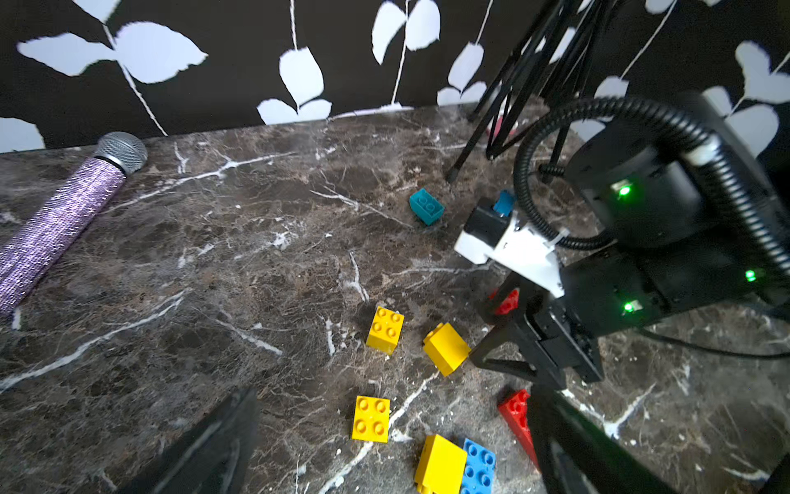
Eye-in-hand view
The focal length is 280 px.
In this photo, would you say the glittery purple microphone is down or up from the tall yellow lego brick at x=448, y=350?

Up.

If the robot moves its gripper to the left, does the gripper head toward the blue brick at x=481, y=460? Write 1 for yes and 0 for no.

0

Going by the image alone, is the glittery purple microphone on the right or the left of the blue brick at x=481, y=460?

Left.

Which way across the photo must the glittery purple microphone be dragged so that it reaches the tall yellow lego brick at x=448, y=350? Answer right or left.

Right.

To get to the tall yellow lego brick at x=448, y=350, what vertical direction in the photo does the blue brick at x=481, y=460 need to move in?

Up.

